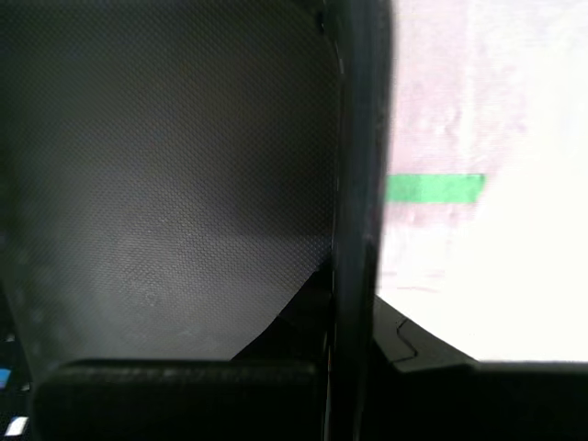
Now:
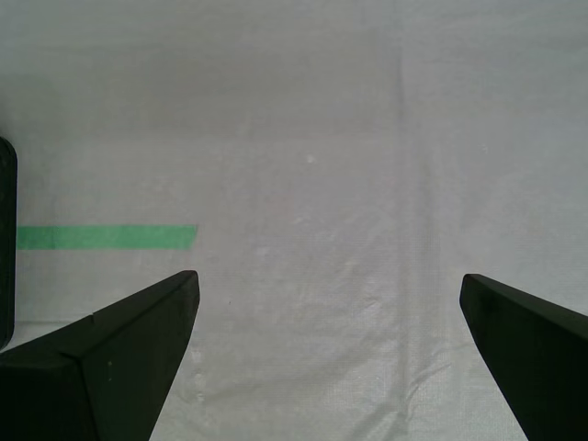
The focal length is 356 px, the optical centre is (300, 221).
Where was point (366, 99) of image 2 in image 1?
out of view
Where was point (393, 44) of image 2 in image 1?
out of view
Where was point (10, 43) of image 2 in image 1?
out of view
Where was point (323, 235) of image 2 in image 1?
out of view
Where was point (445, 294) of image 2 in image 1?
out of view
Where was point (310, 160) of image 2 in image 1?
out of view
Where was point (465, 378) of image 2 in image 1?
out of view
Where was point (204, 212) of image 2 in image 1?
[495, 158]
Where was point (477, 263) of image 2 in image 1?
out of view
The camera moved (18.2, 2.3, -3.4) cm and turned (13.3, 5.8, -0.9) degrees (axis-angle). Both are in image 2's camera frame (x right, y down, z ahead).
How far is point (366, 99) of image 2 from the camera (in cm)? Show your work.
Same point in image 1: out of view, so can't triangulate
Depth by eye ≈ 28.2 cm
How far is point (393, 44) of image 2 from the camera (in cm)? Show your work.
Same point in image 1: out of view, so can't triangulate
Depth by eye ≈ 28.2 cm
